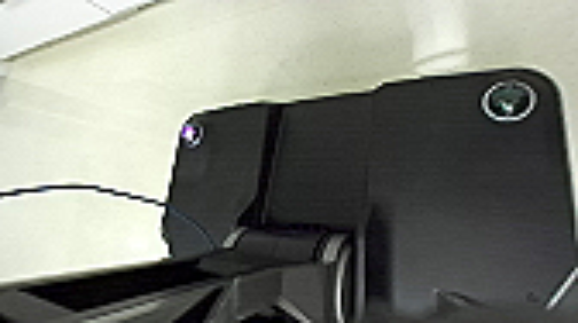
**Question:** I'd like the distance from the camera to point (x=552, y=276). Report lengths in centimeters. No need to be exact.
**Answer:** roughly 34 centimeters

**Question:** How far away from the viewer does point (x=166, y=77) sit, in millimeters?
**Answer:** roughly 1139 millimeters

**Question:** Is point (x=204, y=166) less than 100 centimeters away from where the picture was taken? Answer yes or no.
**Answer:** yes

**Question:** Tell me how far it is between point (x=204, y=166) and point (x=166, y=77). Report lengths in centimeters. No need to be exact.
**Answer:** roughly 67 centimeters

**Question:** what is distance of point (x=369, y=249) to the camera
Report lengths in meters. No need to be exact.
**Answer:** roughly 0.42 meters

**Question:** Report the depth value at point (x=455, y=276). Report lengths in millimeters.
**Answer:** roughly 379 millimeters

